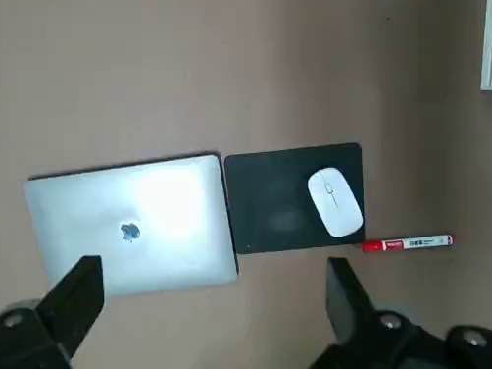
Q1. Would a 500 millimetres advance of the TCP along its approach vector fall short of the white rounded mouse?
A1. No.

Q2. Check: the white rounded mouse lies to the left of the end effector?
A2. No.

